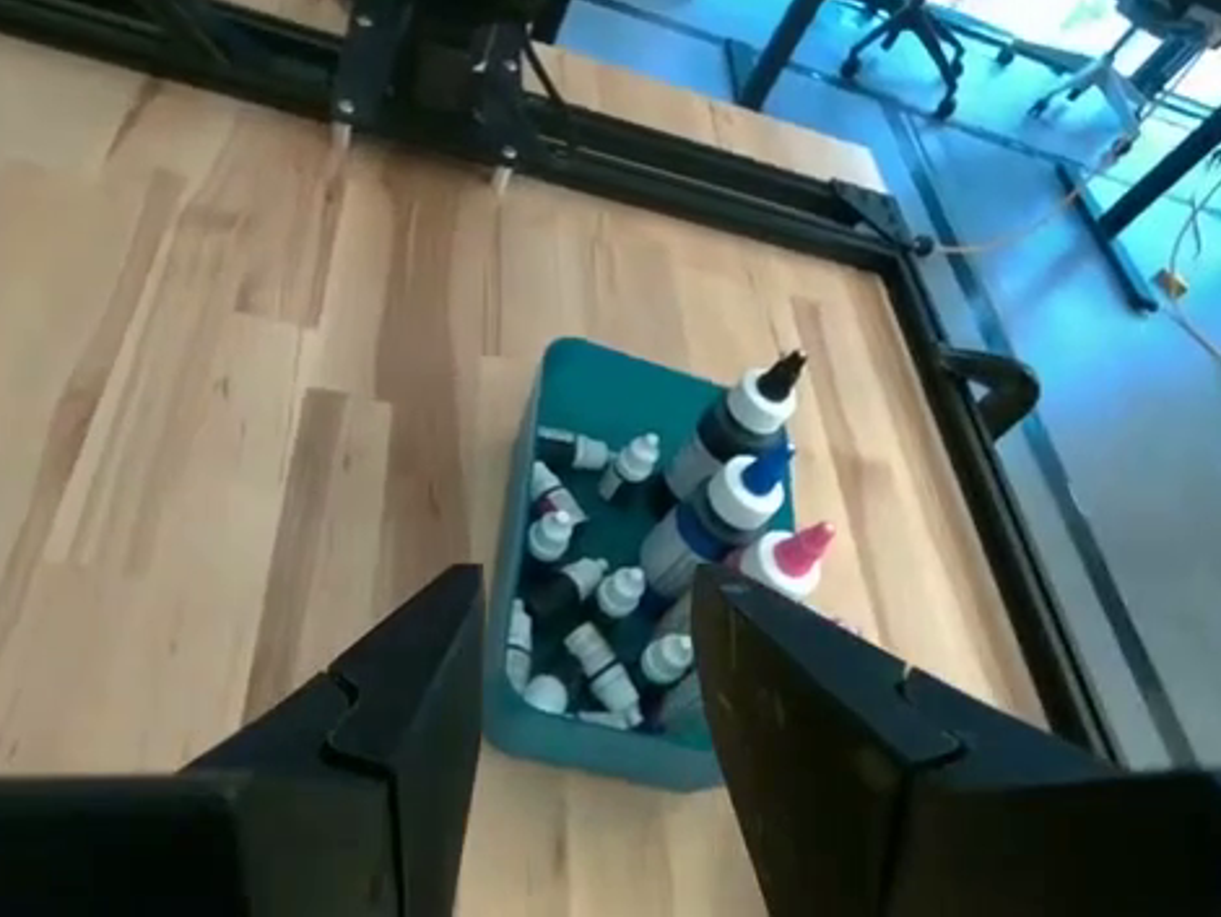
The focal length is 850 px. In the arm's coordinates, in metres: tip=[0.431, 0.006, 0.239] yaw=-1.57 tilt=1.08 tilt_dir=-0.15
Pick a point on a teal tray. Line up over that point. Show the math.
Teal tray: pixel (611, 396)
Going straight down, the gripper lands: below the image
Offset right in the image ≈ 0.090 m
Offset up in the image ≈ 0.237 m
Image right, in the arm's axes = (cos(yaw), sin(yaw)) = (cos(-1.57), sin(-1.57)) = (0.001, -1.000)
Image up, in the arm's axes = (-sin(yaw), cos(yaw)) = (1.000, 0.001)
Move = offset right × image right + offset up × image up = 0.090 × (0.001, -1.000) + 0.237 × (1.000, 0.001) = (0.237, -0.090) m
Goal = tip + move = (0.431, 0.006) + (0.237, -0.090) = (0.668, -0.084) m
Distance to move = √(0.237² + (-0.090)²) = 0.254 m
Lined up already (within 0.02 m)? 0.254 ≥ 0.02, so no
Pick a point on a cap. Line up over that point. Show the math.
Cap: pixel (801, 552)
Going straight down, the gripper lands: below the image
Offset right in the image ≈ 0.134 m
Offset up in the image ≈ 0.116 m
Image right, in the arm's axes = (cos(yaw), sin(yaw)) = (cos(-1.57), sin(-1.57)) = (0.001, -1.000)
Image up, in the arm's axes = (-sin(yaw), cos(yaw)) = (1.000, 0.001)
Move = offset right × image right + offset up × image up = 0.134 × (0.001, -1.000) + 0.116 × (1.000, 0.001) = (0.116, -0.134) m
Goal = tip + move = (0.431, 0.006) + (0.116, -0.134) = (0.547, -0.128) m
Distance to move = √(0.116² + (-0.134)²) = 0.177 m
Lined up already (within 0.02 m)? 0.177 ≥ 0.02, so no
